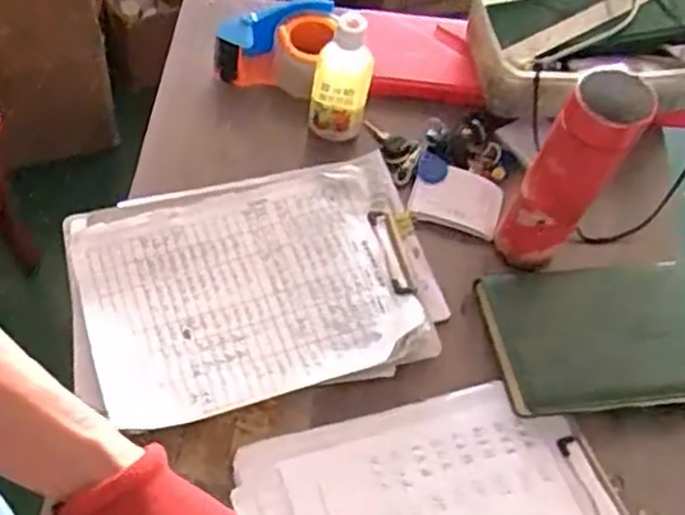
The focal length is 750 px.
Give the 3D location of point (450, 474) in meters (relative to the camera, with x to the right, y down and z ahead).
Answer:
(0.090, 0.185, 0.654)

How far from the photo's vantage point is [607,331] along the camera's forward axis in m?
0.721

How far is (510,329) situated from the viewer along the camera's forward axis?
72.2cm

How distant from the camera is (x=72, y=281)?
0.697m

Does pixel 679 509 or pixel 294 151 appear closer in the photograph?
pixel 679 509

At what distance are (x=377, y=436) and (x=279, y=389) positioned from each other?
0.097 metres

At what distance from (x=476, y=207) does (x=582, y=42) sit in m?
0.208

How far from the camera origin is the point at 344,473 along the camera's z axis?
0.643 m

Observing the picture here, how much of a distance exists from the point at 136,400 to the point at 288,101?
1.278 ft

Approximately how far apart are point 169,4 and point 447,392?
3.867ft

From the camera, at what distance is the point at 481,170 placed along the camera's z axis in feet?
2.680

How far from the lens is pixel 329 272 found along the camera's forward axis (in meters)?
0.712

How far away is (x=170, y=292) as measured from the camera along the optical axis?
69.6cm

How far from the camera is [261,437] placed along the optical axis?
664 millimetres

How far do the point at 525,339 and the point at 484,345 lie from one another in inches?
1.47

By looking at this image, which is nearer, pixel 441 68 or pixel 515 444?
pixel 515 444

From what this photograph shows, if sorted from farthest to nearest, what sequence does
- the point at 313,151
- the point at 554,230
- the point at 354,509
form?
the point at 313,151
the point at 554,230
the point at 354,509

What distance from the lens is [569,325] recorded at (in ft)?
2.374

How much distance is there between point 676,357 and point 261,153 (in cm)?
46.7

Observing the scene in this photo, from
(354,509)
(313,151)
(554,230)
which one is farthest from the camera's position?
(313,151)

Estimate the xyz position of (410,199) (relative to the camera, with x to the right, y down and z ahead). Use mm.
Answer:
(69, -60, 789)

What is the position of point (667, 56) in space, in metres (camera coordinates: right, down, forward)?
(0.331, -0.207, 0.810)
